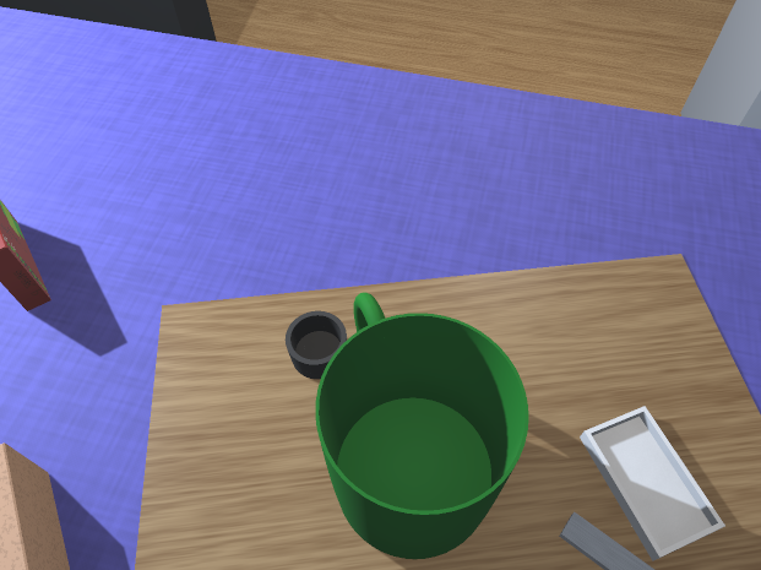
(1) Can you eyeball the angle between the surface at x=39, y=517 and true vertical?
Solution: 0°
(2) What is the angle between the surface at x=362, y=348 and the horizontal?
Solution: 90°
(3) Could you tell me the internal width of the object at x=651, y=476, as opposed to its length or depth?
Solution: 3.8 centimeters
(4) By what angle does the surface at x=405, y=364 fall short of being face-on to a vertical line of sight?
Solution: 89°
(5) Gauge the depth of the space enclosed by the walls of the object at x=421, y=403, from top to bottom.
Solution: 9.7 centimeters
